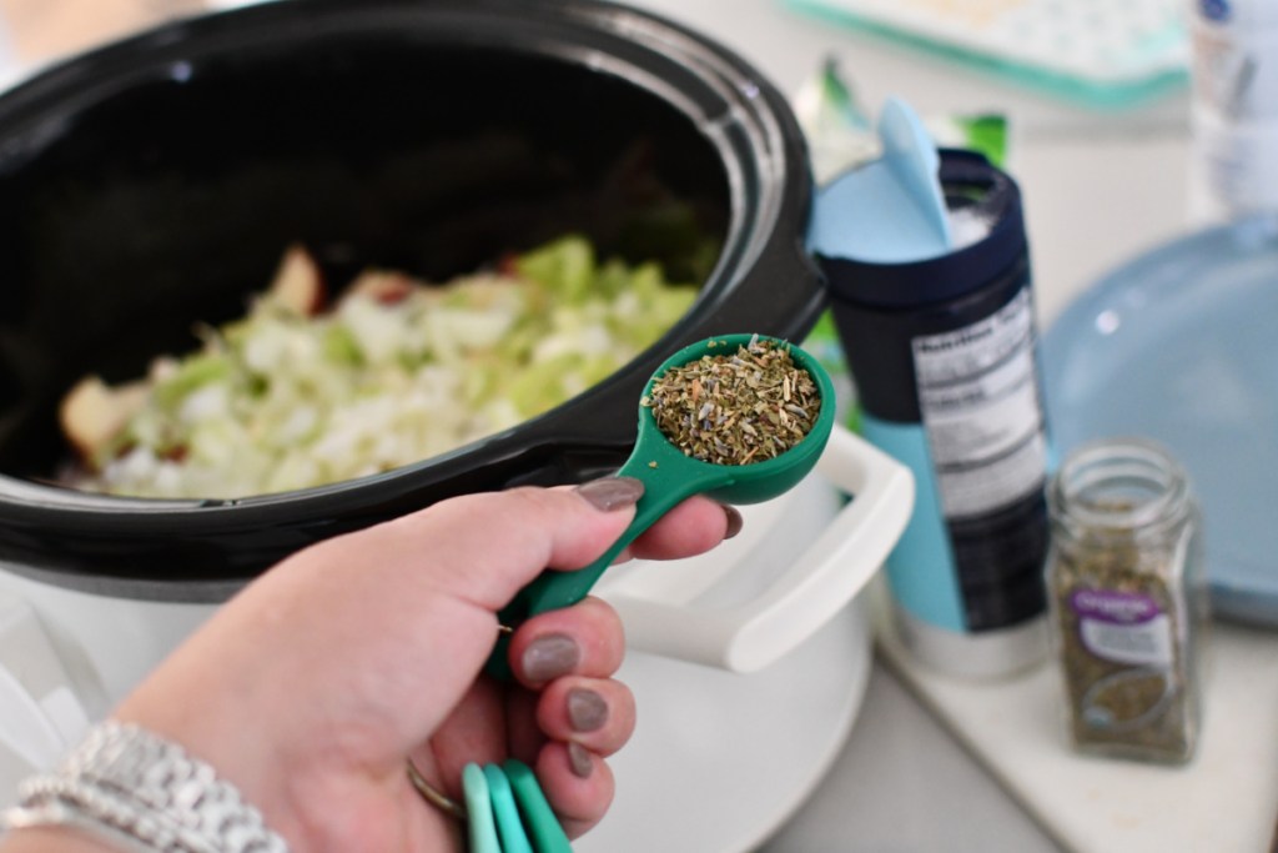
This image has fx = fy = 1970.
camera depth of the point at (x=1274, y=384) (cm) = 72.3
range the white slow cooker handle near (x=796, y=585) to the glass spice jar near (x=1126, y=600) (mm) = 113
